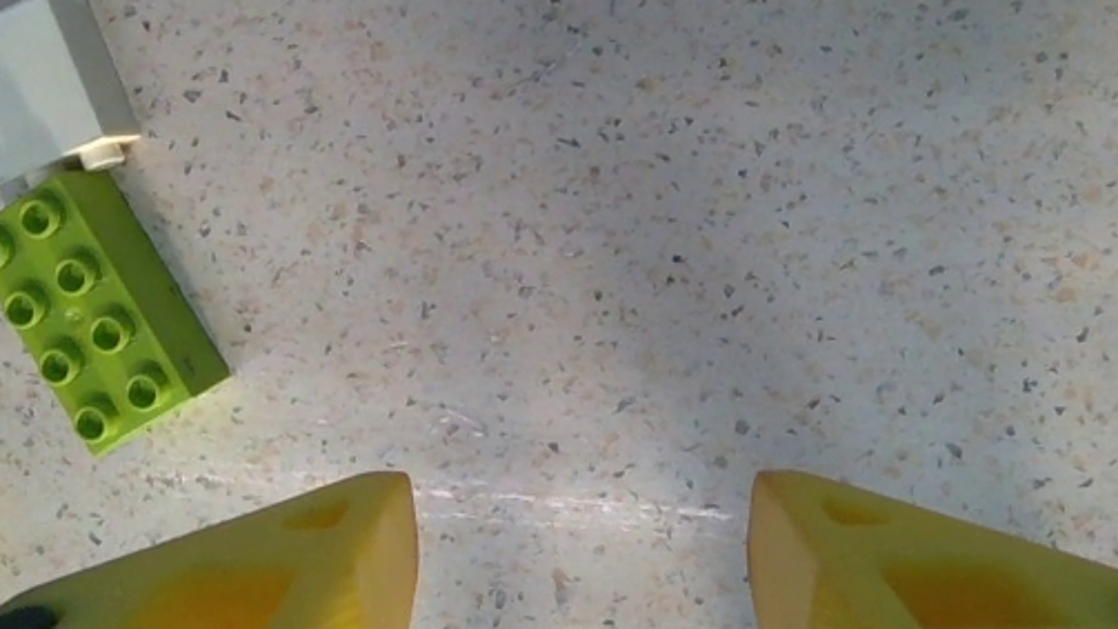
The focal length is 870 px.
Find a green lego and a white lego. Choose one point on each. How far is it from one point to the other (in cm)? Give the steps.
Green lego: at (112, 334), depth ≈ 20.7 cm
White lego: at (34, 72), depth ≈ 20.8 cm
Offset across the image ≈ 6.6 cm
Depth offset = 20.8 − 20.7 = 0.1 cm
Straight-line distance = √(offset across the image² + depth offset²) = √(6.6² + 0.1²) = 6.6 cm
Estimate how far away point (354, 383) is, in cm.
22.2
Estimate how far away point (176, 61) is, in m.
0.22
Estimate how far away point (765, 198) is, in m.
0.21
